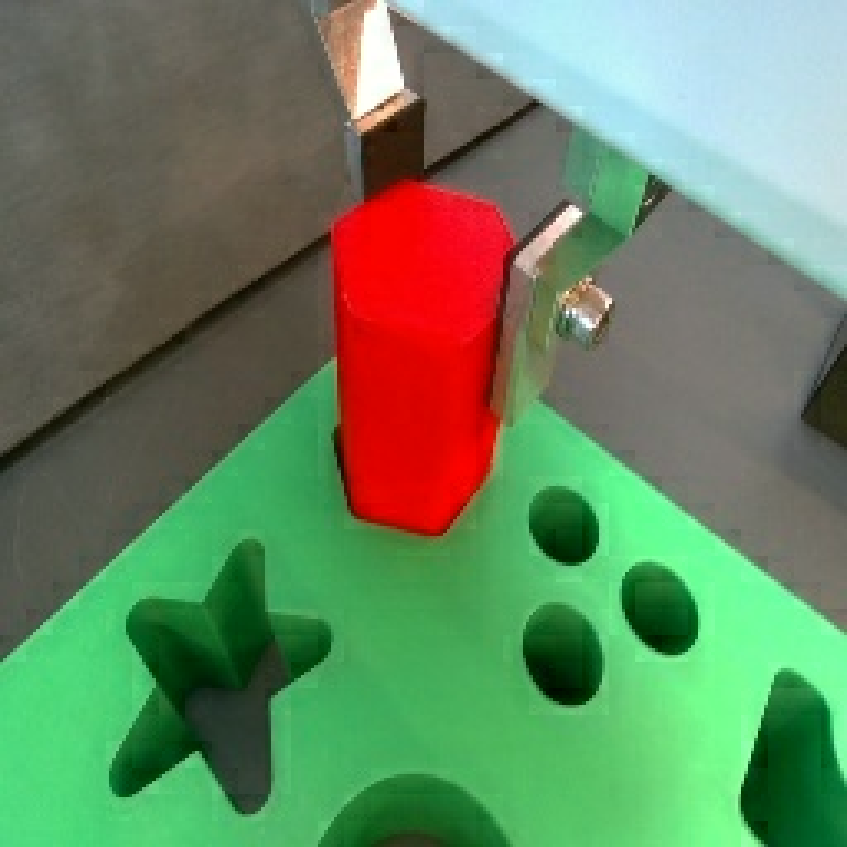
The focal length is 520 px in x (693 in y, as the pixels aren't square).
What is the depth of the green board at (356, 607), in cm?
14.6
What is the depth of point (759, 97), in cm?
6.2
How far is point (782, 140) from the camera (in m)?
0.062
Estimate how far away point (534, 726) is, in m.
0.129
